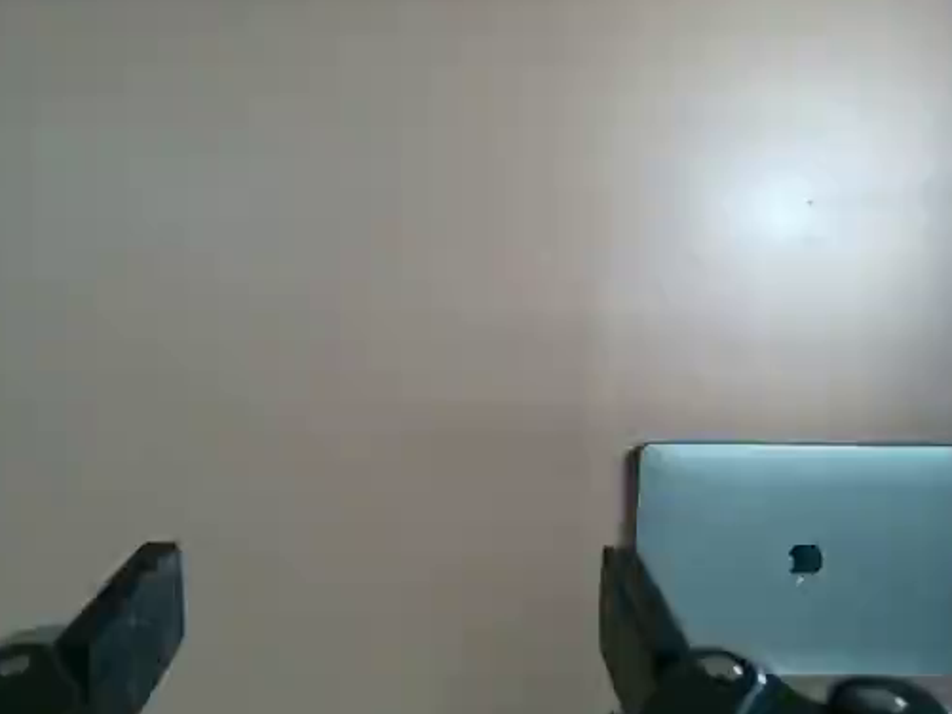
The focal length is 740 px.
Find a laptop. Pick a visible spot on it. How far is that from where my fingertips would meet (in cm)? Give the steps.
Where the fingertips would meet: at (395, 559), depth ≈ 15.6 cm
Laptop: at (800, 557), depth ≈ 64.1 cm
Ahead = object depth - fingertip depth = 64.1 - 15.6 = 48.5 cm
Right of the fingertips ≈ 32.9 cm
Down from the fingertips ≈ 15.7 cm
Distance = √(ahead² + right² + down²) = √(48.5² + 32.9² + 15.7²) = 60.7 cm
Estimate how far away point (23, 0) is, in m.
0.59
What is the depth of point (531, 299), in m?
0.63
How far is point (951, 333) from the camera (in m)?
0.64
